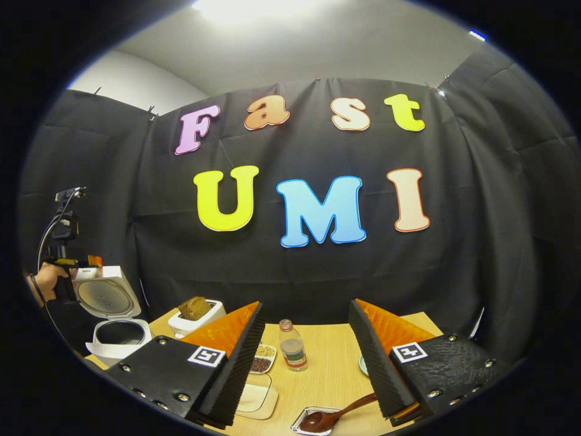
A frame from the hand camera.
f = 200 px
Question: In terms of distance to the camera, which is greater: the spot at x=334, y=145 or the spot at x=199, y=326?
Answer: spot at x=334, y=145

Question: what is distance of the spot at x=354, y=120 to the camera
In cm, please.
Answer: 76.3

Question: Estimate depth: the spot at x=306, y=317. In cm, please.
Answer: 72.9

